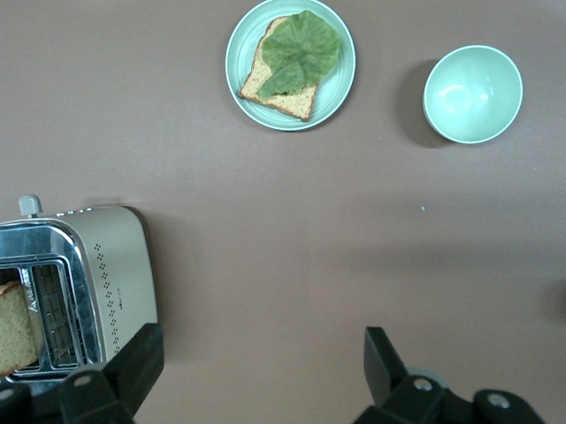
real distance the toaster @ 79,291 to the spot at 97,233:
79 mm.
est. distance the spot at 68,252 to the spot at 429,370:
591 mm.
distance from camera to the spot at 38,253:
420 mm.
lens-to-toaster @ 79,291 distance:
426 mm.
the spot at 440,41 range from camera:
524 mm.
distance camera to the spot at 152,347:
139 mm.
